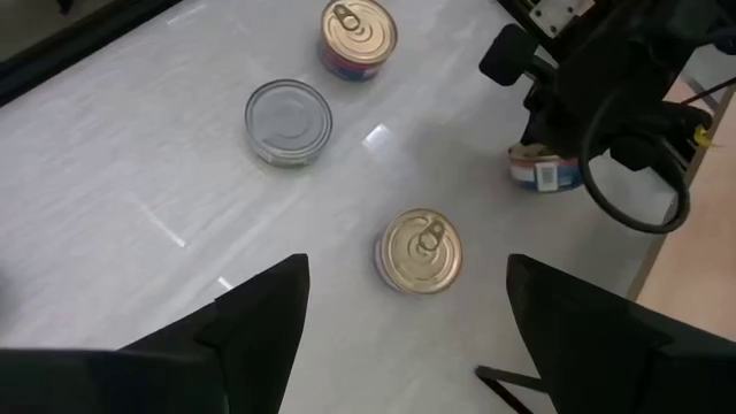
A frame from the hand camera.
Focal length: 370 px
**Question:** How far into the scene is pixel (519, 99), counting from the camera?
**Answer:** around 0.502 m

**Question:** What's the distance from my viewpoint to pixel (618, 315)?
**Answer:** around 0.067 m

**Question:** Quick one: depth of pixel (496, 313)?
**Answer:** around 0.421 m

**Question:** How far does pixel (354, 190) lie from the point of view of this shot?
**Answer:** around 0.409 m

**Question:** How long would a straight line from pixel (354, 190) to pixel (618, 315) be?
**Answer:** around 0.350 m

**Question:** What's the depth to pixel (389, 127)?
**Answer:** around 0.439 m

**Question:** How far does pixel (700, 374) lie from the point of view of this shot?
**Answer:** around 0.050 m

